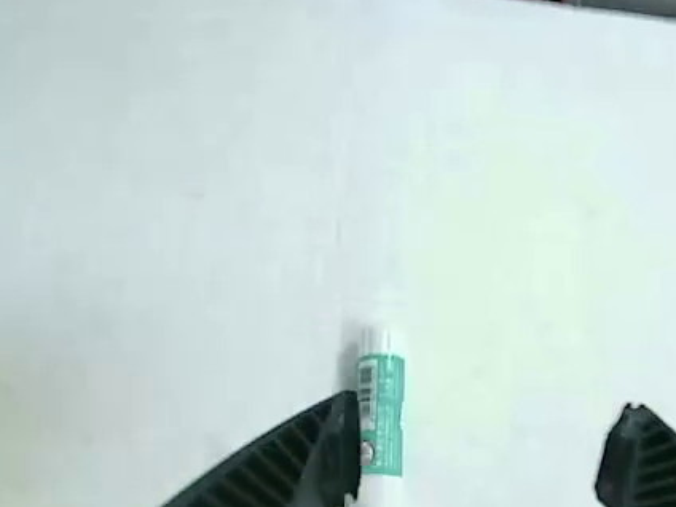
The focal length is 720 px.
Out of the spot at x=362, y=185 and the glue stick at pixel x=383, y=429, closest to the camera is the glue stick at pixel x=383, y=429.
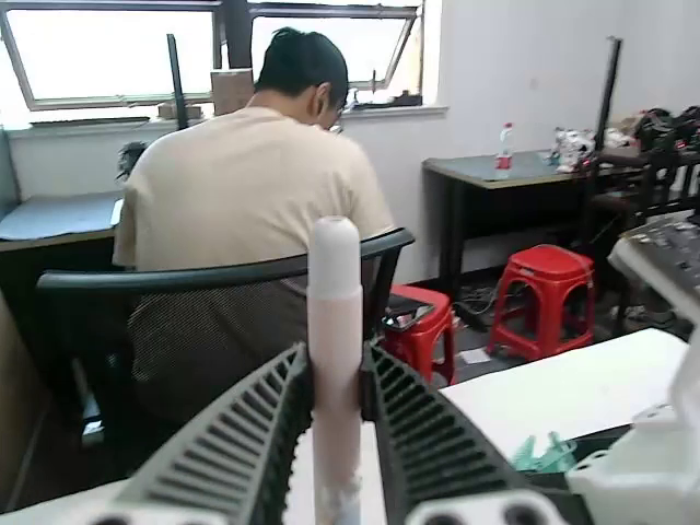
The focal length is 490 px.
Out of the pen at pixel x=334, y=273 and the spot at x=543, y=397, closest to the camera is the pen at pixel x=334, y=273.
